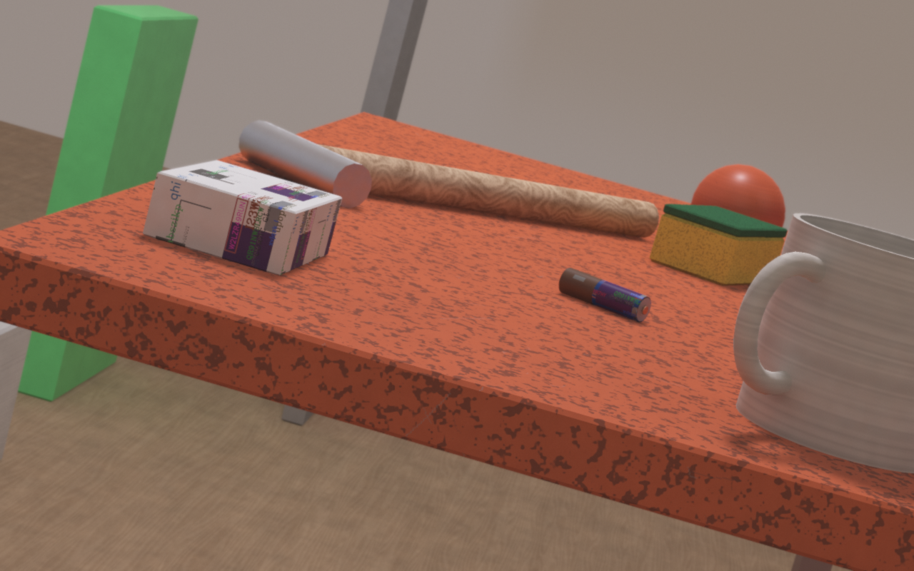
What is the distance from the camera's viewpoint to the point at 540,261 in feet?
3.679

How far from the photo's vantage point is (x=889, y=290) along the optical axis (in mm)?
796

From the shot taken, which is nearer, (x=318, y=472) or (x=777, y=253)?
(x=777, y=253)

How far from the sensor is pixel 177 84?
326.4cm

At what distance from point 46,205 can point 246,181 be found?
383.6 centimetres

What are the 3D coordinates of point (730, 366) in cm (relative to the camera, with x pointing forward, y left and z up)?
(95.1, -13.5, -4.0)

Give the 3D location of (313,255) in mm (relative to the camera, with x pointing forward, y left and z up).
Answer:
(926, 69, 14)

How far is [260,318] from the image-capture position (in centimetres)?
77.6

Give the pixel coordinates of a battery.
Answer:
[605,295]

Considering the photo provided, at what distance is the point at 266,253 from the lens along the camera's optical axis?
2.858 ft

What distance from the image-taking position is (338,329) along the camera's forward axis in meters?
0.795

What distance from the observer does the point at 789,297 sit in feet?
2.702

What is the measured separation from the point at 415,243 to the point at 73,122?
2.011 metres

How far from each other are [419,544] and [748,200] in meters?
1.593

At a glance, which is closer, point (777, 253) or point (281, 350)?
point (281, 350)

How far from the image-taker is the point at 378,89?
3.205 meters

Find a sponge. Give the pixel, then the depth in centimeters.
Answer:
(715, 243), 122.1 centimeters

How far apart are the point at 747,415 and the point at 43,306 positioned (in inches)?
11.87

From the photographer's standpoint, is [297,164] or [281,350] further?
[297,164]
